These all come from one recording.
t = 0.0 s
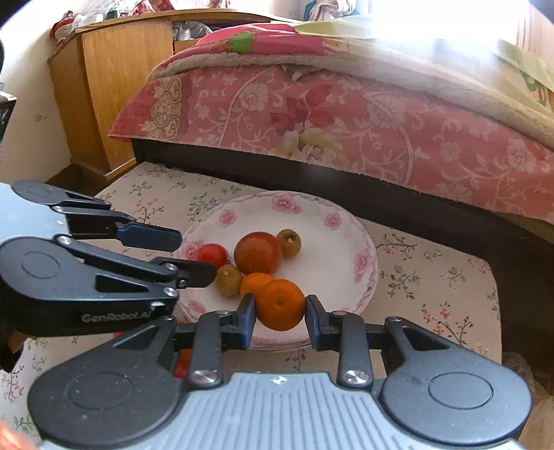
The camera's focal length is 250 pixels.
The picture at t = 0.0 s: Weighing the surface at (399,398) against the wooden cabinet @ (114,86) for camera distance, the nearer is the surface at (399,398).
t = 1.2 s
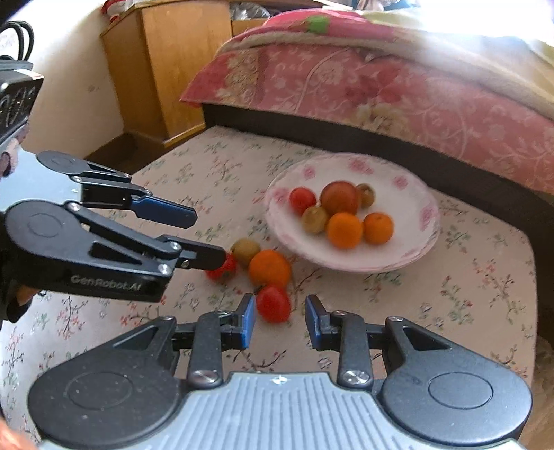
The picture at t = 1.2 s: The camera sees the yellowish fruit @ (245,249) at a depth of 230 mm.
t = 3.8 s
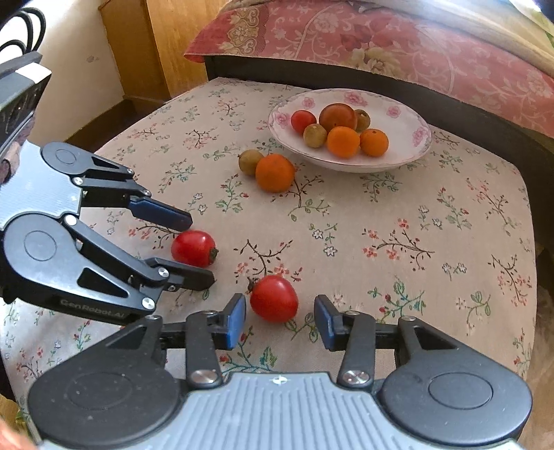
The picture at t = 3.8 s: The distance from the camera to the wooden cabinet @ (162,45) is 598 mm.
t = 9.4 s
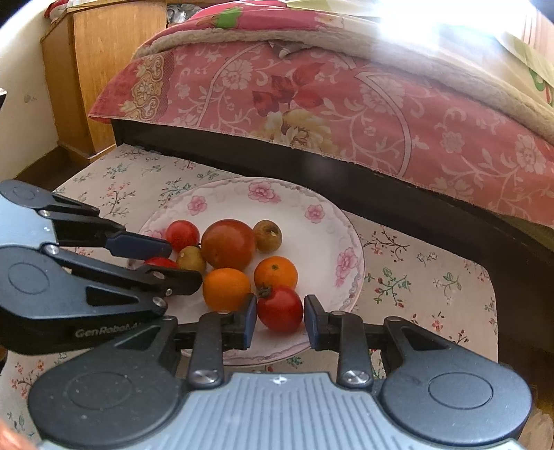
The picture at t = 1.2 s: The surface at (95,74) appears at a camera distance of 739 mm.
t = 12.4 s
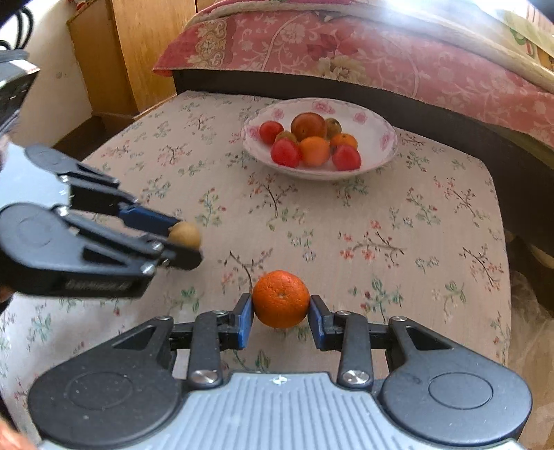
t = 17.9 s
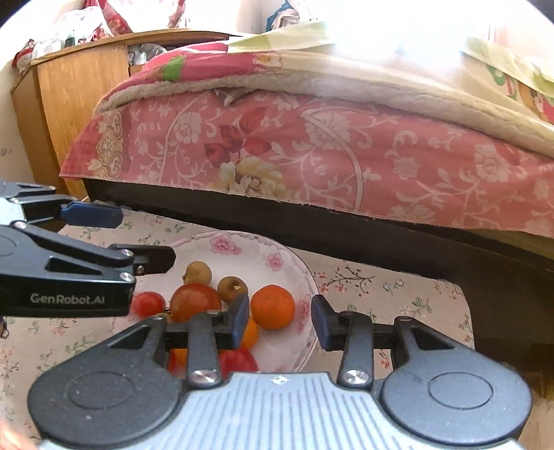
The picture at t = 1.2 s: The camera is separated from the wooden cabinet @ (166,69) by 636 mm.
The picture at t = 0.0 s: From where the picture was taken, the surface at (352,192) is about 288 mm away.
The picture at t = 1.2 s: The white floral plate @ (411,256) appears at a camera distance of 195 mm.
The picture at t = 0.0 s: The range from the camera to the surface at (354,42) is 210 mm.
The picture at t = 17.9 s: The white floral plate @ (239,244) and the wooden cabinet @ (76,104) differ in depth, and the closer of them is the white floral plate.
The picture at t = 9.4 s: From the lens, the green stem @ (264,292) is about 143 mm away.
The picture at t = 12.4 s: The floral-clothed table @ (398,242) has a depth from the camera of 211 mm.
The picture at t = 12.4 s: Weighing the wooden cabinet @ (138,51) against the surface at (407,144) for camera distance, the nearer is the surface at (407,144).
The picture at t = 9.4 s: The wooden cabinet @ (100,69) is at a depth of 502 mm.
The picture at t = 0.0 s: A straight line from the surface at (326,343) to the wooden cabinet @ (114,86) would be 881 mm long.
